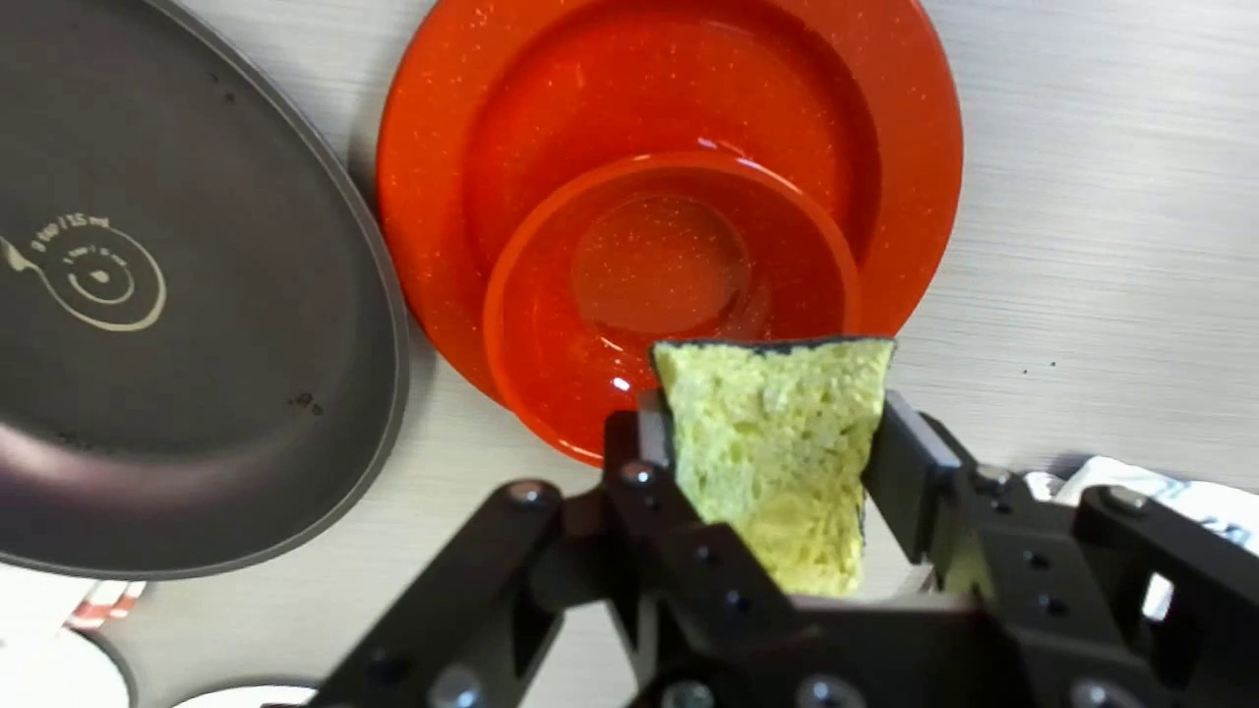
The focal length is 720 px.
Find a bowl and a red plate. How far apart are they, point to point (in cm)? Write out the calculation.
Bowl: pixel (680, 247), depth ~ 34.8 cm
Red plate: pixel (548, 87), depth ~ 31.1 cm
Difference in the image plane ~ 8.7 cm
Depth difference = 34.8 - 31.1 = 3.7 cm
Distance = sqrt(difference in the image plane**2 + depth difference**2) = sqrt(8.7**2 + 3.7**2) = 9.5 cm
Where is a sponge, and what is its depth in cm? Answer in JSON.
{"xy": [775, 406], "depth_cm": 15.5}
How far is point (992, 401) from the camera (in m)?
0.41
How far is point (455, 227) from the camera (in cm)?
33.3
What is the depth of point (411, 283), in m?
0.34
